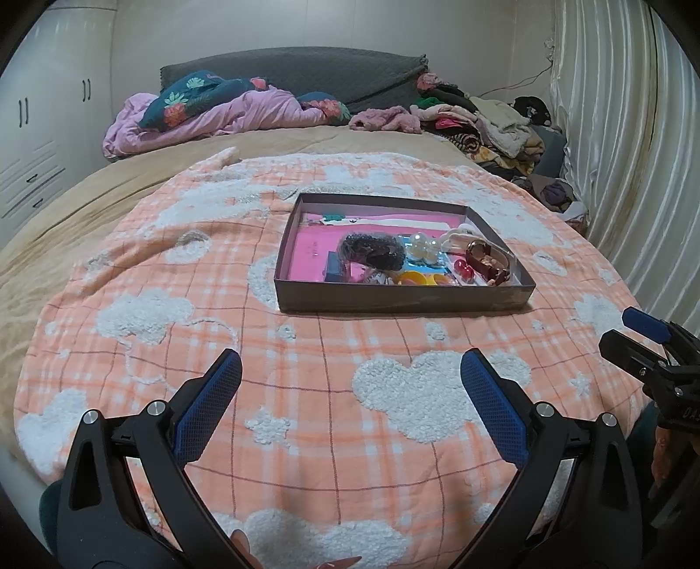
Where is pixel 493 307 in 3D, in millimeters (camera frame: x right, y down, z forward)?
(172, 34, 287)

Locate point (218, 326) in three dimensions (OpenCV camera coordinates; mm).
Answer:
(-127, 47, 239)

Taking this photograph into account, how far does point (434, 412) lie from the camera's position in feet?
0.644

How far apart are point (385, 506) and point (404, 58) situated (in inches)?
96.10

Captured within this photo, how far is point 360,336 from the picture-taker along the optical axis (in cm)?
25.1

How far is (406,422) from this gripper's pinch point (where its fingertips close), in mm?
109

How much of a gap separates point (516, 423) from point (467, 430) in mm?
156

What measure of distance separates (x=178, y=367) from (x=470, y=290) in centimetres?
29.8

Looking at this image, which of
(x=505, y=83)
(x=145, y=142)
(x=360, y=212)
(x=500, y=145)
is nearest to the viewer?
(x=360, y=212)

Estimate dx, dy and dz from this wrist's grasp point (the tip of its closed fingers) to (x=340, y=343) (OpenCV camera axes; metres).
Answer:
(-0.008, 0.025, 0.113)

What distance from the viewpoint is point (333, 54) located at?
5.075 feet

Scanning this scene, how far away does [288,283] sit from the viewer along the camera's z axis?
248 millimetres

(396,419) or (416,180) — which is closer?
(396,419)

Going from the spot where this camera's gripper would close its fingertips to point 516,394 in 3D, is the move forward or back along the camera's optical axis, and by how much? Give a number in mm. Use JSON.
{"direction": "back", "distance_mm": 59}

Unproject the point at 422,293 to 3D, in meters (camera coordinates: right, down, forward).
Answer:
(0.073, 0.014, 0.262)

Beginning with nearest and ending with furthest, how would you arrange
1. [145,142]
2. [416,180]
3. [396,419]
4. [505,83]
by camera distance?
1. [396,419]
2. [416,180]
3. [145,142]
4. [505,83]

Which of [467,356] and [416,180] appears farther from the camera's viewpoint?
[416,180]

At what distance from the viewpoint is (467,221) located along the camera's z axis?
1.467 feet

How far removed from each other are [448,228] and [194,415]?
458 mm

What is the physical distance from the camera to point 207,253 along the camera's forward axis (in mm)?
332

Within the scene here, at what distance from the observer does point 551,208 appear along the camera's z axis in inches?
48.01

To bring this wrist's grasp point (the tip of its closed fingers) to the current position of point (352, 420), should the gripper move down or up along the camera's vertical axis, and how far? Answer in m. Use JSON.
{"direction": "down", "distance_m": 0.076}

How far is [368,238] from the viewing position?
275 mm

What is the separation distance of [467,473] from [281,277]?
0.256 meters

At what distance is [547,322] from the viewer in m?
0.274

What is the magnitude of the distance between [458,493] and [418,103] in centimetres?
219.4

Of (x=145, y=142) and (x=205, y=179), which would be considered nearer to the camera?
(x=205, y=179)
